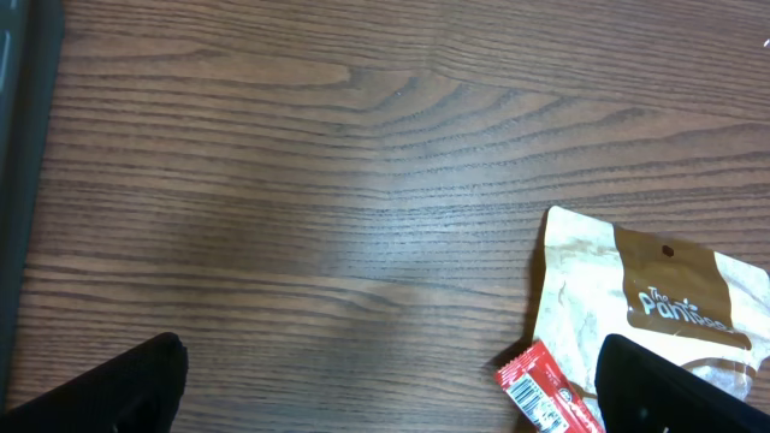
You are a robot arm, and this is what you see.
Report the distance the red packet lies ahead of the fingertips along the gripper's heading.
81 millimeters in the pointing direction.

Check: the red packet lies to the left of the end effector? True or false?
false

In the image, to point at the red packet, up or down for the end effector?
Nudge it down.

